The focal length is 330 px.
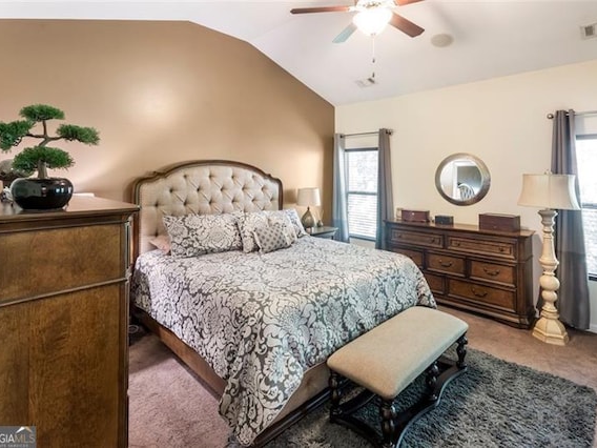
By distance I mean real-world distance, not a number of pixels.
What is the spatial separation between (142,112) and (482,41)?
3.36 meters

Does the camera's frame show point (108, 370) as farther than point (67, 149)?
No

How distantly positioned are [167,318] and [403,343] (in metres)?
1.73

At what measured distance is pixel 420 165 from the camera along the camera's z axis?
4330 millimetres

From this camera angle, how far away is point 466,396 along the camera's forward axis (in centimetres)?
221

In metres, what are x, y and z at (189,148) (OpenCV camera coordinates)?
(-1.19, -0.82, 3.70)

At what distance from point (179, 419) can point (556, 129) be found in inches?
157

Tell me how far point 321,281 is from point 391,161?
290cm

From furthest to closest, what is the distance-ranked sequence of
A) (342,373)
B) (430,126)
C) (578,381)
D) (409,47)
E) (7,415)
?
(430,126) > (409,47) > (578,381) > (342,373) > (7,415)

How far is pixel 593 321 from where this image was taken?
10.4ft

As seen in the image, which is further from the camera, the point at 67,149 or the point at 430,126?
the point at 430,126

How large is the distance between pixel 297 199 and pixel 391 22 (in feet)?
8.32

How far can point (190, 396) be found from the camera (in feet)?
7.54

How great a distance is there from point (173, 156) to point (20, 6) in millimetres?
1563

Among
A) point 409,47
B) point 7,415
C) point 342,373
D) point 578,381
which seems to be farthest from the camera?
point 409,47

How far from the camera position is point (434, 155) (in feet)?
13.7

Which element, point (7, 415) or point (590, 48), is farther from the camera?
point (590, 48)

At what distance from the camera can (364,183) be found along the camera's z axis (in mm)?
5018

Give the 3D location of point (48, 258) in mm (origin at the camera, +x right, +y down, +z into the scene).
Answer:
(-870, 119, 1192)

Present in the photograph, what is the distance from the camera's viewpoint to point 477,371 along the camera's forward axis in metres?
2.50

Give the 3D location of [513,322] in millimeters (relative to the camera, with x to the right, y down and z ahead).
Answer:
(2145, 979, 3281)

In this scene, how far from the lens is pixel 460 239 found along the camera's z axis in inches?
142

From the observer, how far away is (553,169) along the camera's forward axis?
320cm
